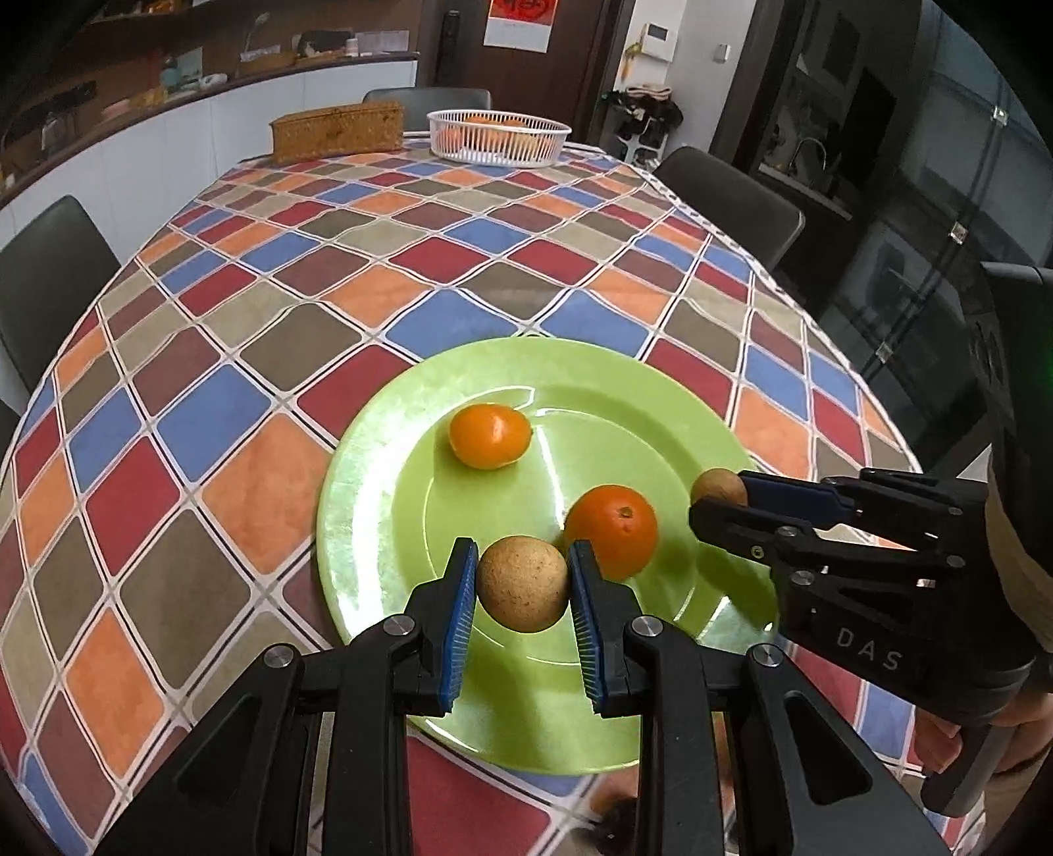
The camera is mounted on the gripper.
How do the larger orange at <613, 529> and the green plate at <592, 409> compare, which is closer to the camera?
The larger orange

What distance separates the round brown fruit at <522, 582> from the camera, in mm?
103 millimeters

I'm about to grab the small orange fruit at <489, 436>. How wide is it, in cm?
3.8 centimeters

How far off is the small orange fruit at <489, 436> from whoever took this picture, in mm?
175 millimeters

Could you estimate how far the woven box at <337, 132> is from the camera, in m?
0.507 meters

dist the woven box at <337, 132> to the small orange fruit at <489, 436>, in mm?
728 millimeters

